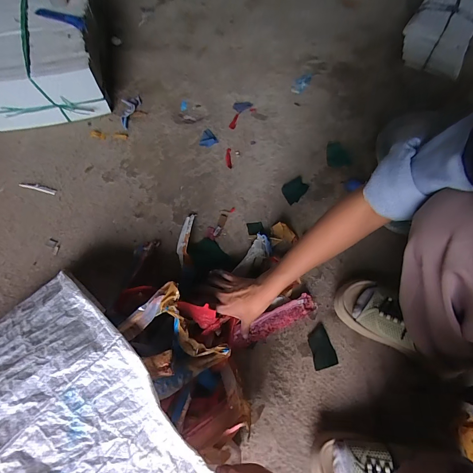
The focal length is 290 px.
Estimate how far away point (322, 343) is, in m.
0.535
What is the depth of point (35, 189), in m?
0.660
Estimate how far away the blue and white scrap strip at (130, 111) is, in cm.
75.6
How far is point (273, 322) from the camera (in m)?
0.545
